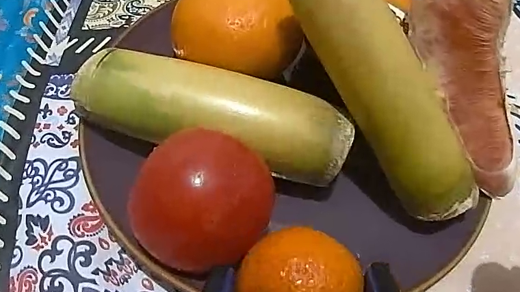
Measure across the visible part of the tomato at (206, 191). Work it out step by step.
True span ~ 4.6 cm
Endpoints: (158, 260), (241, 144)
Span in the image = sqrt((241 - 158)**2 + (260 - 144)**2) = 143 px
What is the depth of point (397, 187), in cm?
16.3
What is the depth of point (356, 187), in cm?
18.5
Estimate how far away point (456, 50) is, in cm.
16.2
